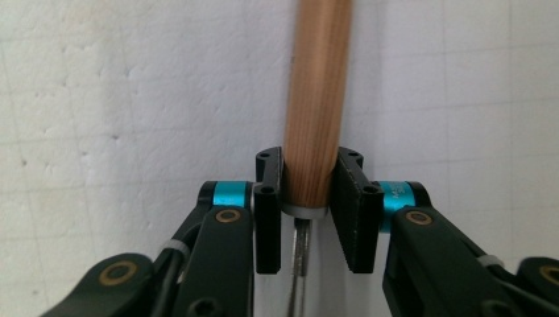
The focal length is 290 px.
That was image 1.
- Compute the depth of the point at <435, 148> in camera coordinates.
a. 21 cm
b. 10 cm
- b
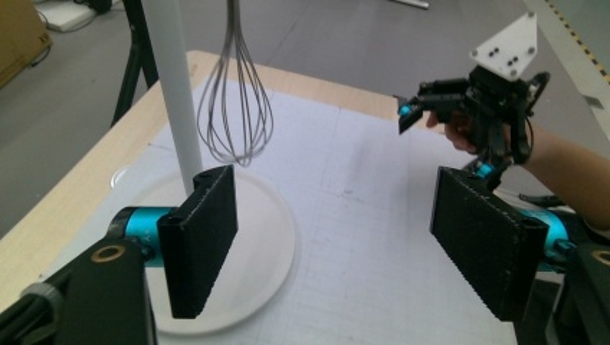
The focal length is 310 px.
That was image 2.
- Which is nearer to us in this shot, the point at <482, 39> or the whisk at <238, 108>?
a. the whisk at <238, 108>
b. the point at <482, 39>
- a
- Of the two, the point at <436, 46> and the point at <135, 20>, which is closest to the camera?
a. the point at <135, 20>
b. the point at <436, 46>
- a
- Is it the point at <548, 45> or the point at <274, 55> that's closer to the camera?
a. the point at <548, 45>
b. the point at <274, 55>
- b
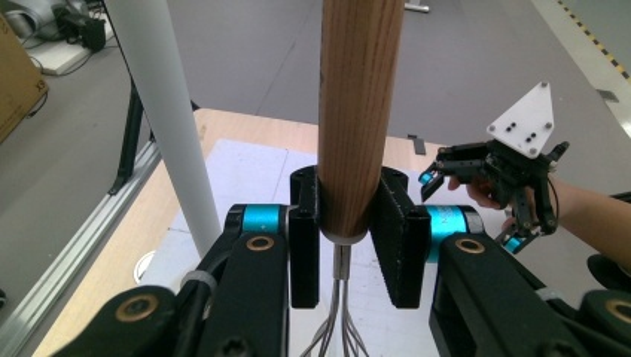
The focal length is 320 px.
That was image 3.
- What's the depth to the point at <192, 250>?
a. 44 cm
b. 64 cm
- a
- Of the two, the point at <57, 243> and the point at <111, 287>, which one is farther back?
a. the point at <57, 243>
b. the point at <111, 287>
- a
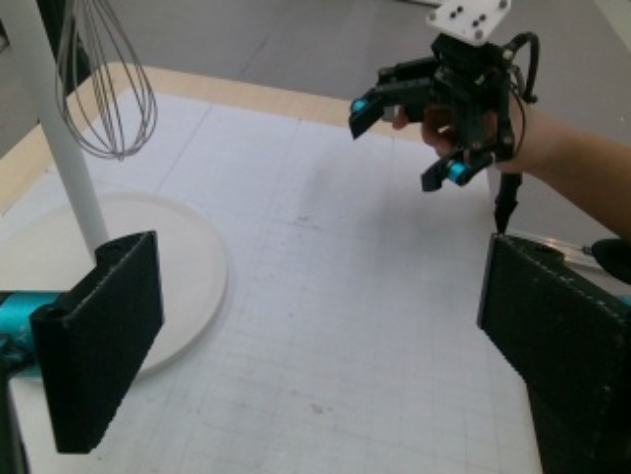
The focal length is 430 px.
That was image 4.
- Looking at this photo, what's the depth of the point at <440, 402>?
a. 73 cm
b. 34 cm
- b
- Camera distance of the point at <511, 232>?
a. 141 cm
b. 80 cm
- a
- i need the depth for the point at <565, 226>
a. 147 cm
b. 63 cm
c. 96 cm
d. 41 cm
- a
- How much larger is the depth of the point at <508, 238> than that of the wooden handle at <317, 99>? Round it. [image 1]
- 3 cm
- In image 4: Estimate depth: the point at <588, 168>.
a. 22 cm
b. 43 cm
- b
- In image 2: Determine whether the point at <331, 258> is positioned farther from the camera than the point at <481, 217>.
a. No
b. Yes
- b
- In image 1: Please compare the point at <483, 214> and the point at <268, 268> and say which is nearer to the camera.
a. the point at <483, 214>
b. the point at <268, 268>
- b
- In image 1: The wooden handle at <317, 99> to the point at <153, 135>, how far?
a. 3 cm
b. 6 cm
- b
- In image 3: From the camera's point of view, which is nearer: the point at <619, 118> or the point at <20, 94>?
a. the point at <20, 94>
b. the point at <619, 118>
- a
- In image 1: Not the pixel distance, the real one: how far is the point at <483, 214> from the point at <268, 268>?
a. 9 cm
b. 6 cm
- a
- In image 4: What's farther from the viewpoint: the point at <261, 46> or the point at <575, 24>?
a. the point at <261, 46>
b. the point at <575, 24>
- b
